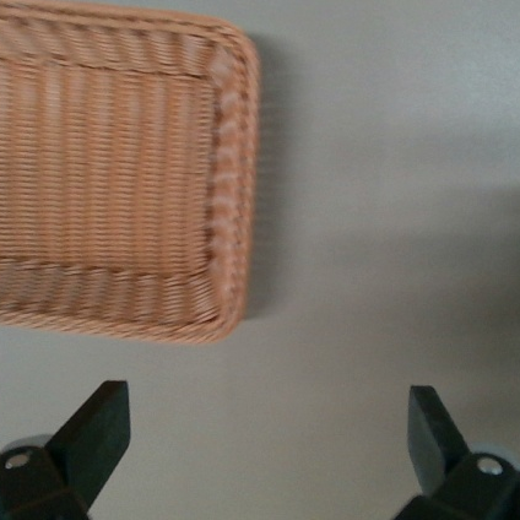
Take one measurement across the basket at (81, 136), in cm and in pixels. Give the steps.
True size ≈ 24.7 cm
Opposite edges: (59, 330), (86, 3)
Apparent size = sqrt((86 - 59)^2 + (330 - 3)^2) = 328 px
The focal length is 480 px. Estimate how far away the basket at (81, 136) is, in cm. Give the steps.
Distance from the camera = focal length * true size / apparent size = 480 * 24.7 / 328 = 36.1 cm
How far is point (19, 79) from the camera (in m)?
0.390
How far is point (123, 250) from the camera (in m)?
0.424
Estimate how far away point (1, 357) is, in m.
0.448
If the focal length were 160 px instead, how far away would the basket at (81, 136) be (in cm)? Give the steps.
Distance from the camera = focal length * true size / apparent size = 160 * 24.7 / 328 = 12.0 cm
